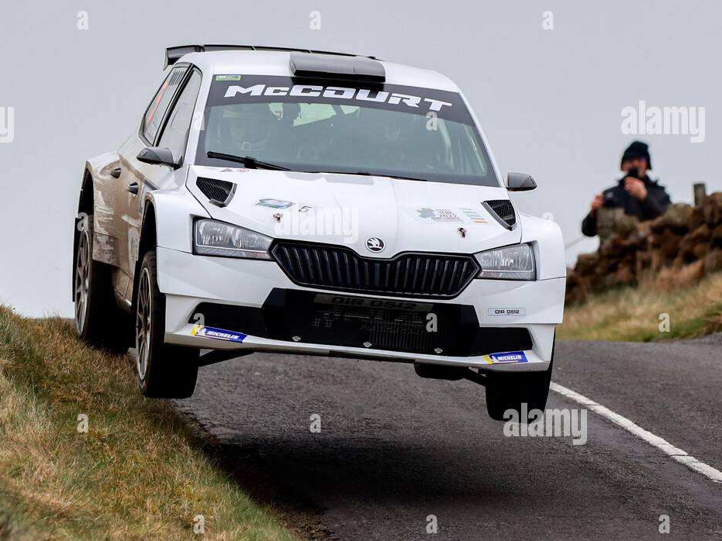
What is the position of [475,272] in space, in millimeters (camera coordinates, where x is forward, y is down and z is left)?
(8209, 10, -608)

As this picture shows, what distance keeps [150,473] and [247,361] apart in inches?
219

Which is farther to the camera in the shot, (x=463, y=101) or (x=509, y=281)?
(x=463, y=101)

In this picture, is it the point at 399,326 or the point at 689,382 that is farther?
the point at 689,382

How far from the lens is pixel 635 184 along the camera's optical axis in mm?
36942

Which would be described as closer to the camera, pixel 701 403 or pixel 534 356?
pixel 534 356

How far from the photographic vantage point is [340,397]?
12.3 m

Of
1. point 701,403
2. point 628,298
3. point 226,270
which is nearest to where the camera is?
point 226,270

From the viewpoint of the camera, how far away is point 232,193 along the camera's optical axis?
27.1 ft

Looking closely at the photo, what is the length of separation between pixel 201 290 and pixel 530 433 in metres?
3.85

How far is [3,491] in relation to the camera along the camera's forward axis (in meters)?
6.80

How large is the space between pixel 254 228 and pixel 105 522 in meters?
1.76

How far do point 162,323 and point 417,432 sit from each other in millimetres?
3197

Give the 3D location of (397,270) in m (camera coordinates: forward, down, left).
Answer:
(8.05, 0.00, -0.19)

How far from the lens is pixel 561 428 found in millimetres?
11260

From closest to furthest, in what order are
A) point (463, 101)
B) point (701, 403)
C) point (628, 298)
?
point (463, 101)
point (701, 403)
point (628, 298)

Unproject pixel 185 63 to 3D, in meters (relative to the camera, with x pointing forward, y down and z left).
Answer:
(10.58, -1.44, 1.21)

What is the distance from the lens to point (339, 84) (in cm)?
959

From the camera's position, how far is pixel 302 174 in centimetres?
860

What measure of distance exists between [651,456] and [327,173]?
3.21 m

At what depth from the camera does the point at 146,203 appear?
8778mm

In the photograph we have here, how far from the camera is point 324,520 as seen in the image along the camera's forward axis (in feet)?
26.9

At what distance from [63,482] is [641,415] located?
5671mm
